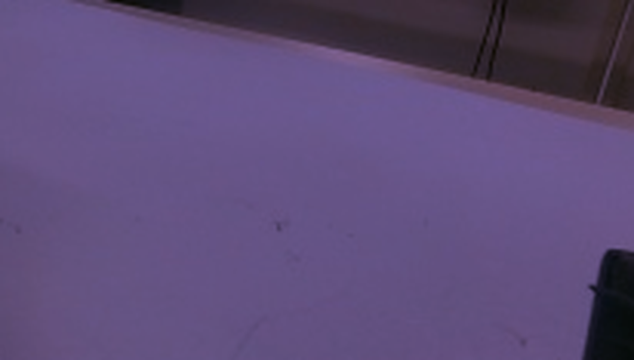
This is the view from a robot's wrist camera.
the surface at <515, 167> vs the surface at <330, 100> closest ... The surface at <515, 167>
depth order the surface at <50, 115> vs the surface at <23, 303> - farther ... The surface at <50, 115>
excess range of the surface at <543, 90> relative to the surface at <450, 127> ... 111.1 centimetres
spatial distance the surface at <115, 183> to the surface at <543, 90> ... 134.6 centimetres
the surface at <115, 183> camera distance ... 30.1 centimetres
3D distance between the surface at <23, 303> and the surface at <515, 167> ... 24.6 centimetres
